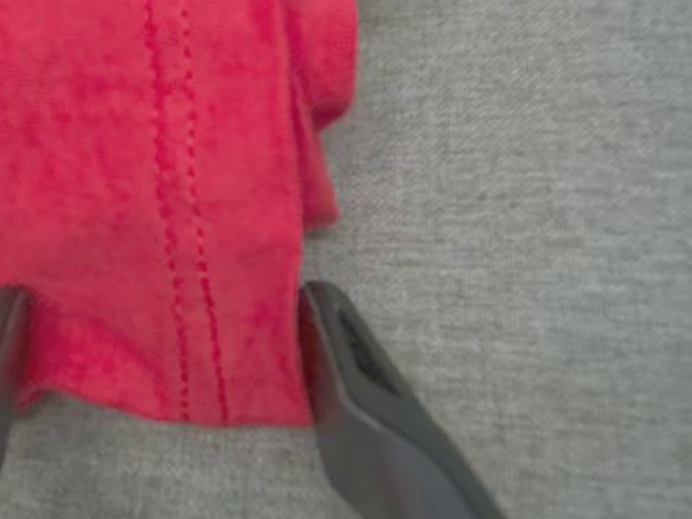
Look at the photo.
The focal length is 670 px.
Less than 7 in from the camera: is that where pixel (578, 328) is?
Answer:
yes
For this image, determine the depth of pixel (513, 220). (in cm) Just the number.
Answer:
10.6
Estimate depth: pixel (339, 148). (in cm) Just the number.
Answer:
11.0
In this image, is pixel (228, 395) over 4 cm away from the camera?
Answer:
yes
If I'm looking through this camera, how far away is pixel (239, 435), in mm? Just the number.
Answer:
95
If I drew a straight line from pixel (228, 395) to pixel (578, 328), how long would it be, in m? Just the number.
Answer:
0.047
